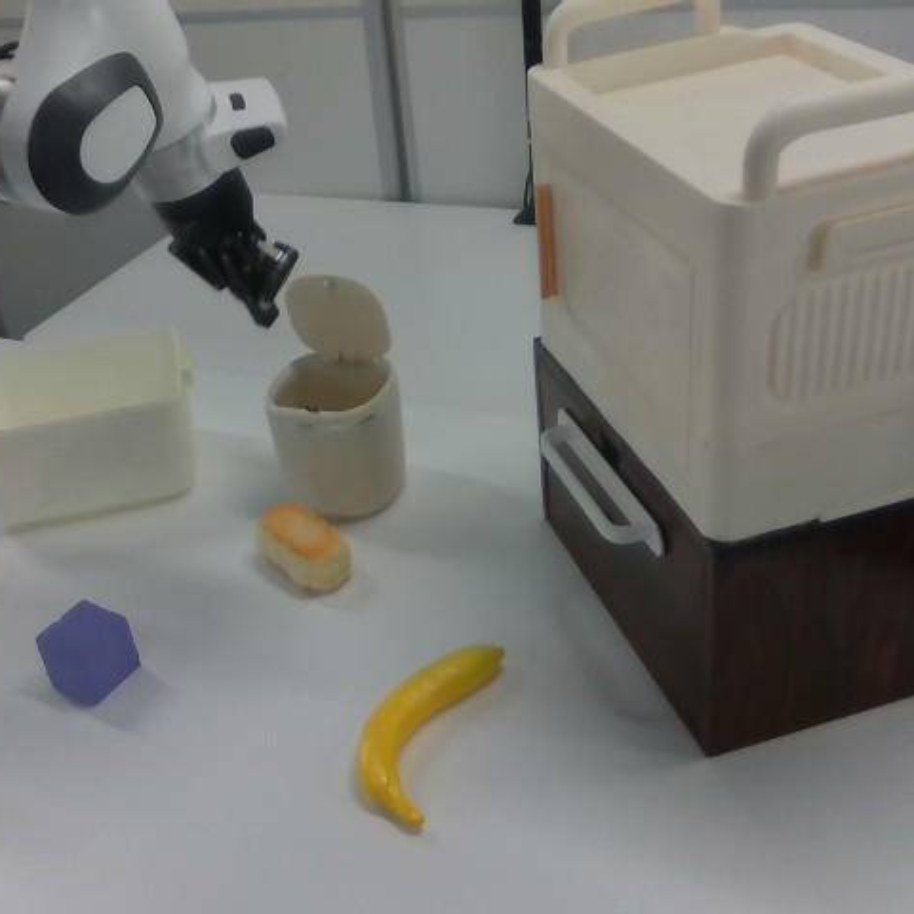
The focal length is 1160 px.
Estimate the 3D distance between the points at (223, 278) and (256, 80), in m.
0.170
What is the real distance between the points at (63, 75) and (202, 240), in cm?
19.7
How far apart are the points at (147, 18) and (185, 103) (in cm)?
6.9
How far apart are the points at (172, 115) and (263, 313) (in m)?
0.232
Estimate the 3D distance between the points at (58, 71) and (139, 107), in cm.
5.8
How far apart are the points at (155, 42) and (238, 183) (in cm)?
14.4
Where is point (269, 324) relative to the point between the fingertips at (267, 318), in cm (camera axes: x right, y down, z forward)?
0.2, 0.6, -0.9
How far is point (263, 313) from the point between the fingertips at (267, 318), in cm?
2.0
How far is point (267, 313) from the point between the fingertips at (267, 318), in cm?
2.4
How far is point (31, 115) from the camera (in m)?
0.729
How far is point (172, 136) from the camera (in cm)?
82.8
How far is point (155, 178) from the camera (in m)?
0.853
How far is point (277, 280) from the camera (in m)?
0.945
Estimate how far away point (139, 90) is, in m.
0.766
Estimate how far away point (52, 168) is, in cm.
74.0
